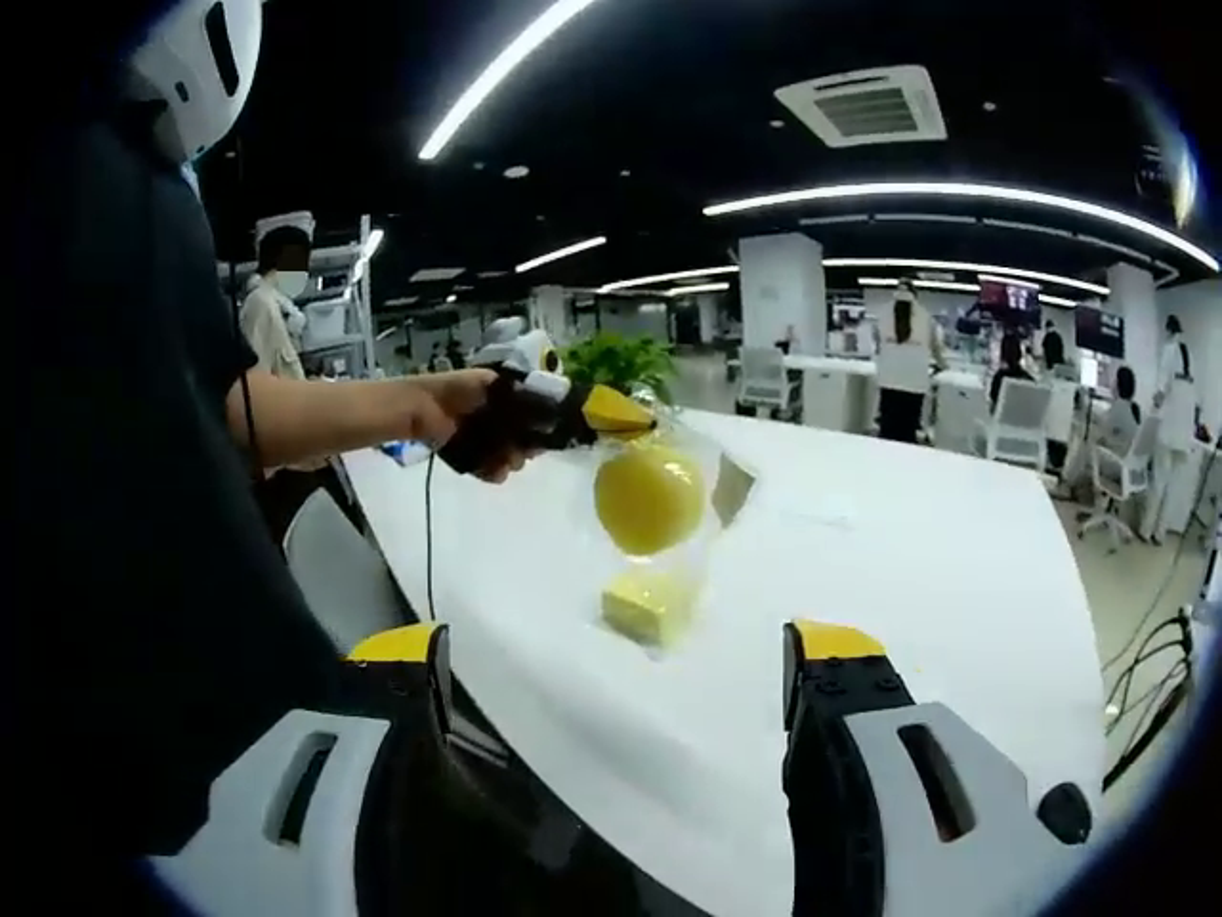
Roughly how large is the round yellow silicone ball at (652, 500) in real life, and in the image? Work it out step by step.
Real size ≈ 7.9 cm
Edge pixels: (624, 444), (674, 545)
Apparent size = sqrt((674 - 624)^2 + (545 - 444)^2) = 113 px
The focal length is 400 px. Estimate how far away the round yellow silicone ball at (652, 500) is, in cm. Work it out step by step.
Depth = focal length * real size / apparent size = 400 * 7.9 / 113 = 28.0 cm
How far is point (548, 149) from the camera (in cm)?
271.5
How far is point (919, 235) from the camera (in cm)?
394.0
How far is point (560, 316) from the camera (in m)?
5.474
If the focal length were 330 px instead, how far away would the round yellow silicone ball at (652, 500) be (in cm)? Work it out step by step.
Depth = focal length * real size / apparent size = 330 * 7.9 / 113 = 23.1 cm
